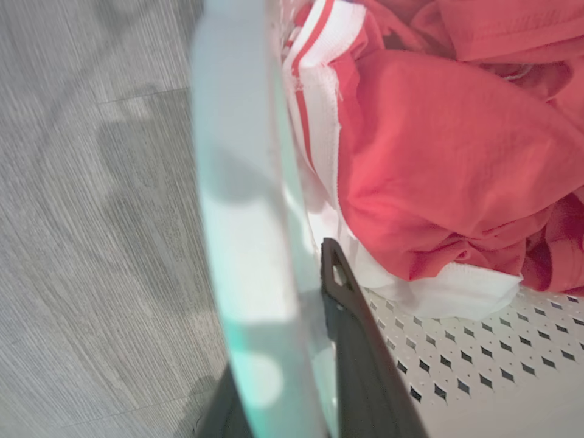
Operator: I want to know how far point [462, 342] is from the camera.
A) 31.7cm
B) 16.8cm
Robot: B
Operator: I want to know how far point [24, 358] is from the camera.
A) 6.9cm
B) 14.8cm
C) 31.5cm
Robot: C
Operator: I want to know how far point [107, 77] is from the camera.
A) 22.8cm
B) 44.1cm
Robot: A
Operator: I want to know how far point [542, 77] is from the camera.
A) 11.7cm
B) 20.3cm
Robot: A
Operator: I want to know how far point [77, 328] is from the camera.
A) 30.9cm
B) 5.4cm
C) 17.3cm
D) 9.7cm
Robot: A
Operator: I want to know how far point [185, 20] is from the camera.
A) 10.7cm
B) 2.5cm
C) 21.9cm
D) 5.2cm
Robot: C
